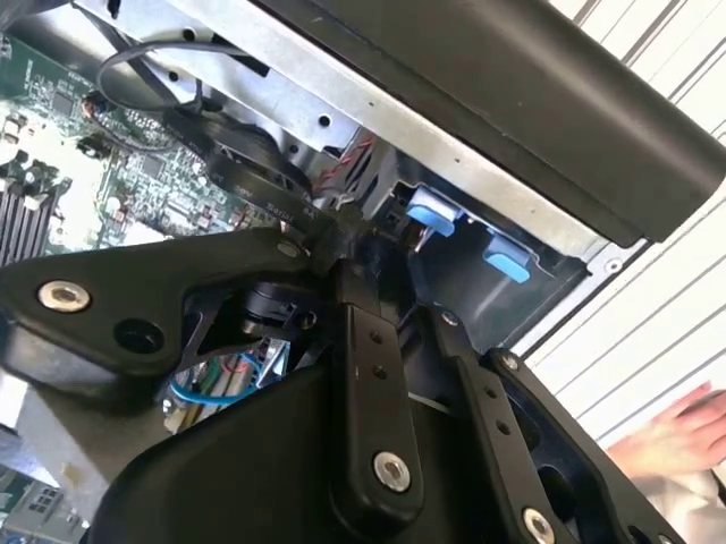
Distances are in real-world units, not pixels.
[request] Determine the distance from point (x=627, y=78) to point (x=656, y=495).
[reply] Approx. 33.1 in
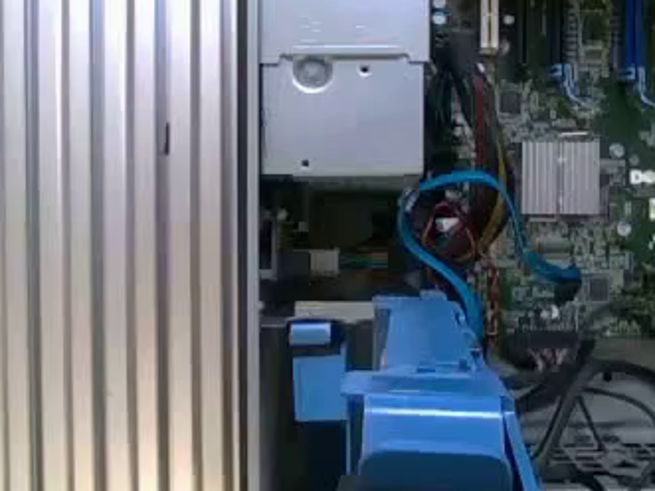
[request] Determine the distance from point (x=448, y=139) to point (x=303, y=290).
[reply] Approx. 5.3 in
